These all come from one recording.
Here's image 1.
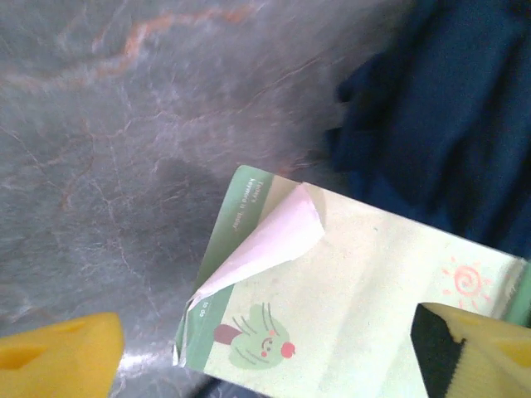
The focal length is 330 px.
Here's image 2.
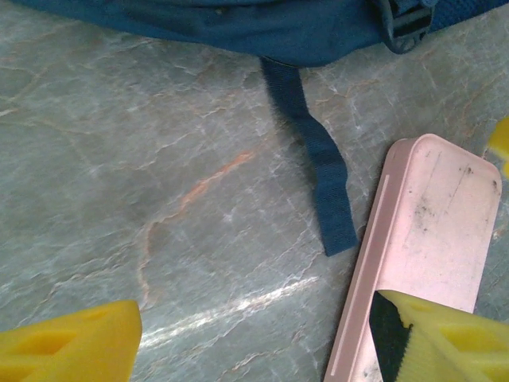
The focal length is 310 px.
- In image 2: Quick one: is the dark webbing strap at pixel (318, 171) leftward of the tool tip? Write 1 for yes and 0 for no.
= 0
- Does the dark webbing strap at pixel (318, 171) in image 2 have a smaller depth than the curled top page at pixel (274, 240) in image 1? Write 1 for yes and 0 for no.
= 0
